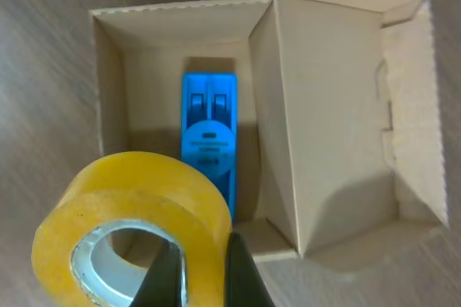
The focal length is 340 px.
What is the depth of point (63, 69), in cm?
33.9
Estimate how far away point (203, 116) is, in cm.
32.3
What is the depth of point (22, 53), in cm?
33.9
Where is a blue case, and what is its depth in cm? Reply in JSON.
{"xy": [209, 129], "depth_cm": 31.2}
